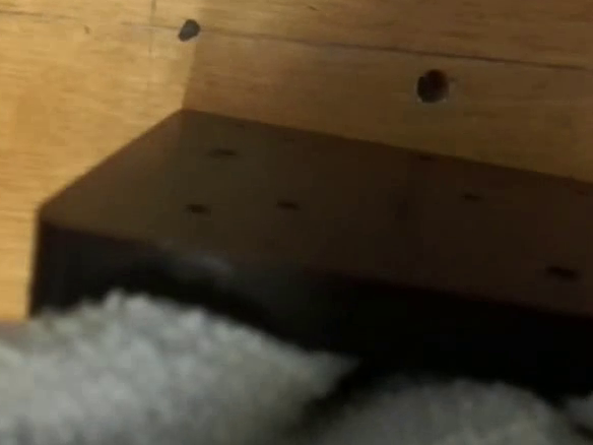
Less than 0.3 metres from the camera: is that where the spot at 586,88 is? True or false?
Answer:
true
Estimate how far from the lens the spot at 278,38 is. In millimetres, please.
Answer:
approx. 210 millimetres
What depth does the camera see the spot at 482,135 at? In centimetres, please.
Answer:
approx. 21.7 centimetres
